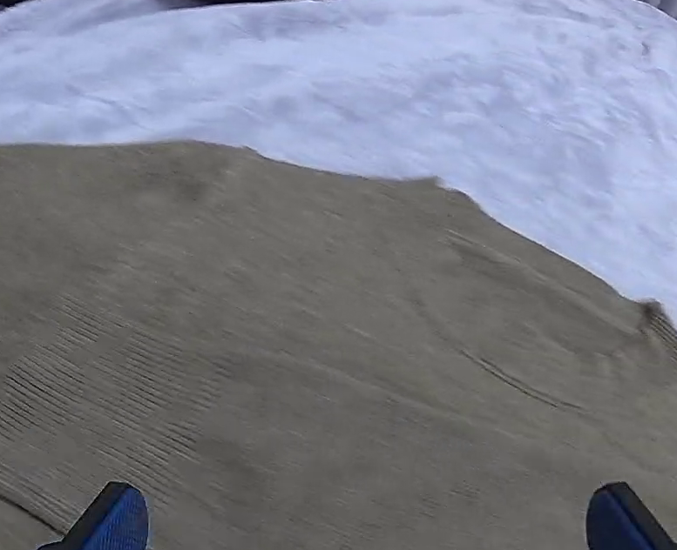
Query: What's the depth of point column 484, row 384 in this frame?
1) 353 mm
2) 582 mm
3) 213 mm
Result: 3) 213 mm
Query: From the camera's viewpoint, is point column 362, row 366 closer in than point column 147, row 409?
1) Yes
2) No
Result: 2) No
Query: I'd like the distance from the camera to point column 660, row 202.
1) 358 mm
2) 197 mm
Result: 1) 358 mm
